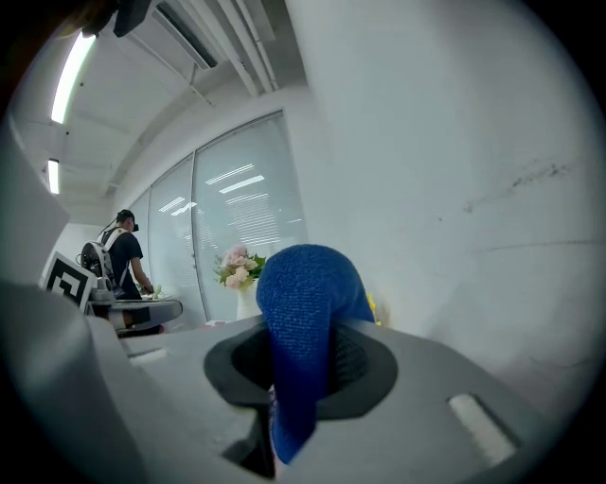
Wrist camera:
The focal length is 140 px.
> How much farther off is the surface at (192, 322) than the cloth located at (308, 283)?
Close to 1059 millimeters.
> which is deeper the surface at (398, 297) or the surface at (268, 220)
Probably the surface at (268, 220).
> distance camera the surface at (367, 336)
The depth is 62 millimeters.
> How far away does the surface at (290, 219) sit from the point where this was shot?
Looks like 1010 millimeters.
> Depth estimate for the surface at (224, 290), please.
It's about 1084 millimeters away.
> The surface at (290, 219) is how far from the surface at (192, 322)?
Just about 1468 millimeters.
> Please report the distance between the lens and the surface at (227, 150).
About 1161 millimeters.
